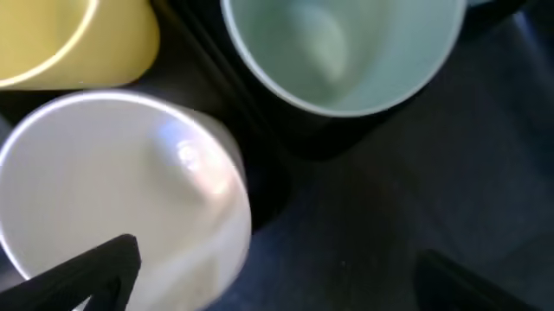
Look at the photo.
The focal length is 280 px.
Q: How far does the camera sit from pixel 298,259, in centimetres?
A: About 18.7 cm.
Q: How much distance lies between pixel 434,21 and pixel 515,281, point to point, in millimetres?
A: Close to 210 mm.
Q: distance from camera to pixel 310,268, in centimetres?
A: Around 18.8 cm.
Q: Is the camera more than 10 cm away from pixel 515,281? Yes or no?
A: yes
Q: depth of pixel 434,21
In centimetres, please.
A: 9.5 cm from the camera.
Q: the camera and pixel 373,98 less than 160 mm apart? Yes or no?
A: yes
